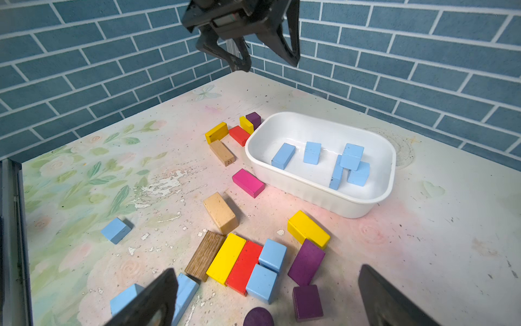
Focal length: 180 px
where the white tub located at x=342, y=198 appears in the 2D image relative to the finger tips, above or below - Above.
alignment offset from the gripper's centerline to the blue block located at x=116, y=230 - Left 0.239 m, down 0.126 m.
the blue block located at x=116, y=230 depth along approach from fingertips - 0.159 m.
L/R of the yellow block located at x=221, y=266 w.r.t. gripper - Left.
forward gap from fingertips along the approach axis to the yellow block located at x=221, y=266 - 0.106 m.
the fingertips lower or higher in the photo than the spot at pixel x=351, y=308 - Higher.
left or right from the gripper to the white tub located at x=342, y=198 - Right.
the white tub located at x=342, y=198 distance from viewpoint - 0.266 m.
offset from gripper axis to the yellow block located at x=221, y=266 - Left 0.059 m, down 0.136 m.
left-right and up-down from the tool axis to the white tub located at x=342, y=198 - Right 0.113 m, down 0.067 m.
